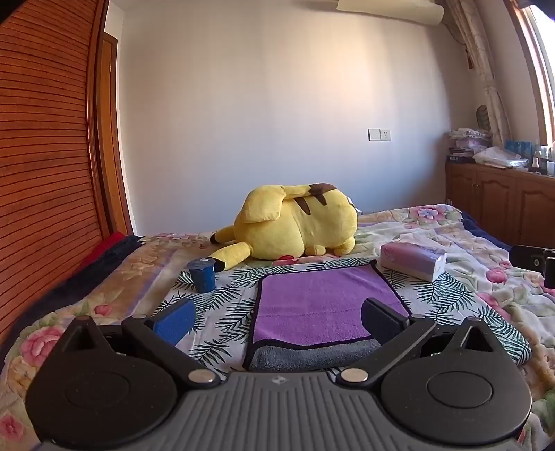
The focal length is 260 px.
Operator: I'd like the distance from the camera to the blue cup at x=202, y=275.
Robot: 56.3 centimetres
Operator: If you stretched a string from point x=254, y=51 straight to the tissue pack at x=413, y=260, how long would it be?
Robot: 174.3 centimetres
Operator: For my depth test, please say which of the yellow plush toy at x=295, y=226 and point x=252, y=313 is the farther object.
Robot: the yellow plush toy at x=295, y=226
